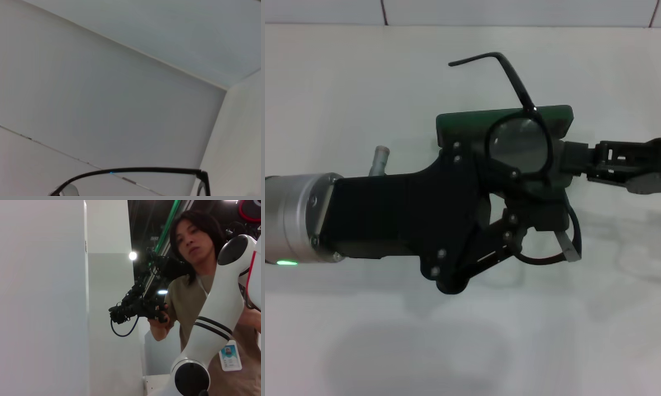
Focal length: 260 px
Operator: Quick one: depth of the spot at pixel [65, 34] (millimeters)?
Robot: Approximately 802 mm.
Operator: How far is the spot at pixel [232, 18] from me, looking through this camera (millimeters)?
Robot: Approximately 548 mm.
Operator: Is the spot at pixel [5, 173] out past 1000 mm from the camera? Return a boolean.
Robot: False
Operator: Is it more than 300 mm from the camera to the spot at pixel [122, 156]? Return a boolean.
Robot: True
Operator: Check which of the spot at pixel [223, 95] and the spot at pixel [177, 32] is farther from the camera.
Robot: The spot at pixel [223, 95].
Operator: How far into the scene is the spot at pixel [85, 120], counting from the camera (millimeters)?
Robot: Approximately 758 mm.
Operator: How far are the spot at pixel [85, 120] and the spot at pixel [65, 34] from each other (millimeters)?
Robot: Approximately 265 mm.
